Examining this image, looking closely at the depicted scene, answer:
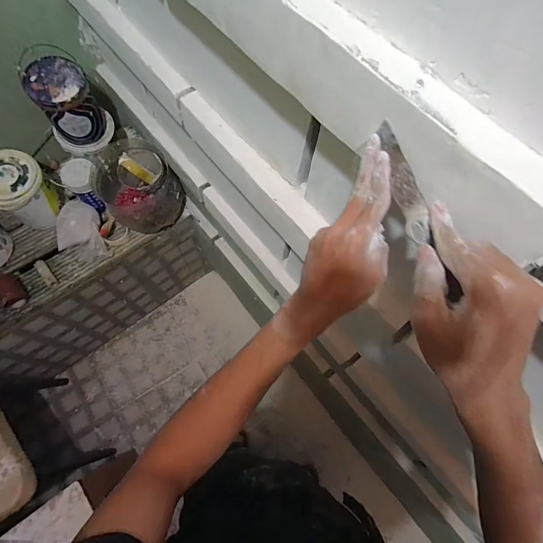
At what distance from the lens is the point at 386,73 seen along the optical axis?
10.38 inches

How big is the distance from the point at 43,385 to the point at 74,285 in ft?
1.799

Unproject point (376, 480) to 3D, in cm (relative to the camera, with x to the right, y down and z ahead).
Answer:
(44.4, 88.6, 127.6)

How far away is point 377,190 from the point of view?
0.293 meters

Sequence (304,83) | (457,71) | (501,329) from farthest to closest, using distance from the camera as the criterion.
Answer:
(304,83)
(457,71)
(501,329)

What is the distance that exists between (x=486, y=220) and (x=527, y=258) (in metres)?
0.042

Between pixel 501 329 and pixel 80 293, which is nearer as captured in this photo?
pixel 501 329

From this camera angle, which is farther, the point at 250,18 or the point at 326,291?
the point at 250,18

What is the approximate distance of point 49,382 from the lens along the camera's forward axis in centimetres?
126.5

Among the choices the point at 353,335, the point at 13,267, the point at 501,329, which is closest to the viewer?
the point at 501,329

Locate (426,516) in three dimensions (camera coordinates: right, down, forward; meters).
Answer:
(0.592, 0.937, 1.140)

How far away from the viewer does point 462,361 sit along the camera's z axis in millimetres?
217

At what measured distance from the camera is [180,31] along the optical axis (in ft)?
1.837

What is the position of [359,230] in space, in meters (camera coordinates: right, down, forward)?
(0.081, -0.037, 0.288)

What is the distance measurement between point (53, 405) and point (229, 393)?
1.316 metres

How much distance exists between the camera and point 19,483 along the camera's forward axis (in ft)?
2.645

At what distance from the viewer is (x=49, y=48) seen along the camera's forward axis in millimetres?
862

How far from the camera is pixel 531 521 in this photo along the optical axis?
23.7cm

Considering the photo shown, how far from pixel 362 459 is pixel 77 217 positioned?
143.3 centimetres

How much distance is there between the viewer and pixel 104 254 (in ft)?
3.358

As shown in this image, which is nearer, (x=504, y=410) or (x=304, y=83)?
(x=504, y=410)

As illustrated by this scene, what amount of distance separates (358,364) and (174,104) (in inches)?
27.07

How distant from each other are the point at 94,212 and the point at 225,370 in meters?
0.926
